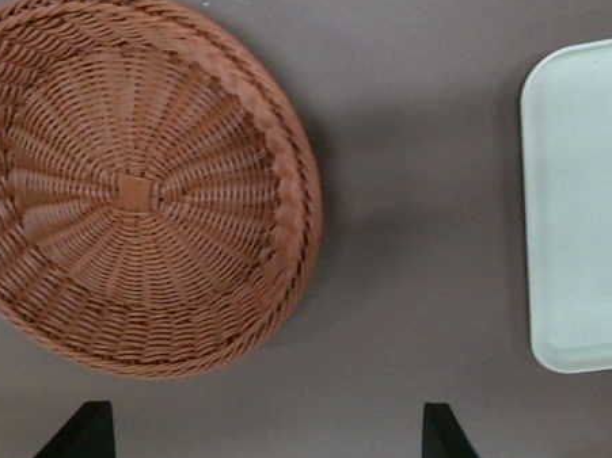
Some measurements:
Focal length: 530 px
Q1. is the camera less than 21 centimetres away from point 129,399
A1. no

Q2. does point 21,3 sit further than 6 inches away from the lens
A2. yes

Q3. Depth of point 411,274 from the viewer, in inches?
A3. 17.0

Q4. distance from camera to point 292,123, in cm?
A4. 34.0

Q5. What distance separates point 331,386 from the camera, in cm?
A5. 48.1

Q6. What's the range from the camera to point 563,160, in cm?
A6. 38.9

